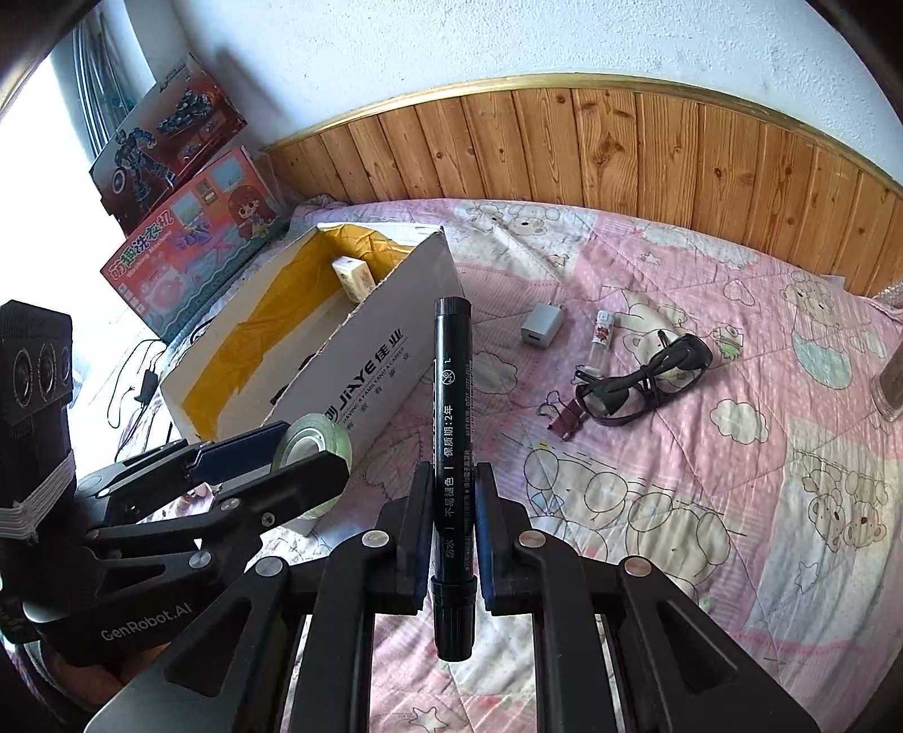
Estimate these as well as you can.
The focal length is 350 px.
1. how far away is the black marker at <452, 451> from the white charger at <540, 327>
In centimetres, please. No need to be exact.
Around 26 centimetres
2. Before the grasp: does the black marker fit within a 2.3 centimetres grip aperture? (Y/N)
Y
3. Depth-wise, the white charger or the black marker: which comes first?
The black marker
